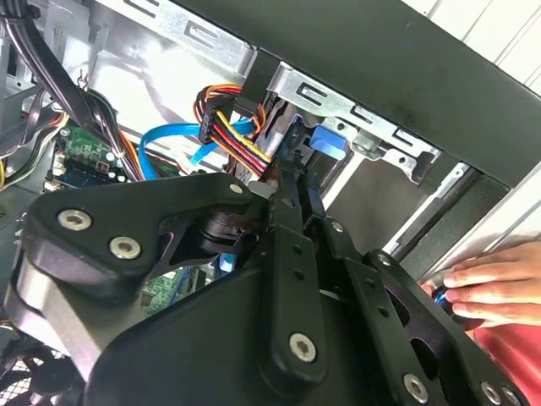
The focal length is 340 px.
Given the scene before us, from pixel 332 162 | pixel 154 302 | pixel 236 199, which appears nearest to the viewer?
pixel 236 199

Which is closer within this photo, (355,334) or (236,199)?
(355,334)

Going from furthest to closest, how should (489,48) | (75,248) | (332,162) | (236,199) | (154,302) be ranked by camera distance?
(154,302) > (489,48) > (332,162) > (236,199) > (75,248)

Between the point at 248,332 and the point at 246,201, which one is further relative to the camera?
the point at 246,201

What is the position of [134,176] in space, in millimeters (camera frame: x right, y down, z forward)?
(-107, -19, 265)

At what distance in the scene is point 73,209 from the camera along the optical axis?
7.4cm

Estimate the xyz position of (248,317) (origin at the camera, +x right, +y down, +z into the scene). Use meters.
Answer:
(-0.005, 0.026, 0.075)

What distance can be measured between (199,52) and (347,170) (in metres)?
0.089

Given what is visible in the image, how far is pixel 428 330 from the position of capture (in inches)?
3.92

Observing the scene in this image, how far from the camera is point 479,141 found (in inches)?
5.57

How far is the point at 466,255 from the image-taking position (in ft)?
1.349

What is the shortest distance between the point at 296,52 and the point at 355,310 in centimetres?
9.1

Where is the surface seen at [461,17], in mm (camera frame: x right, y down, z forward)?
(161, -154, 278)

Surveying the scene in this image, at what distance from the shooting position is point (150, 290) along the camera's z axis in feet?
1.336

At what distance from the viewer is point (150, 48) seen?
0.280 meters

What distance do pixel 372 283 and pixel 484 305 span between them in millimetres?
364

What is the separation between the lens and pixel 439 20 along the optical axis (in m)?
0.279

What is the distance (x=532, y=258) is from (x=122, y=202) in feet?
1.486

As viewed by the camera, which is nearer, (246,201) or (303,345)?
(303,345)

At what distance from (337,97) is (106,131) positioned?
175 millimetres

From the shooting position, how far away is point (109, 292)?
6.8 centimetres

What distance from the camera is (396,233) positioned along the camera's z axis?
0.578ft

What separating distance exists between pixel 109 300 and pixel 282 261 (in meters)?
0.041
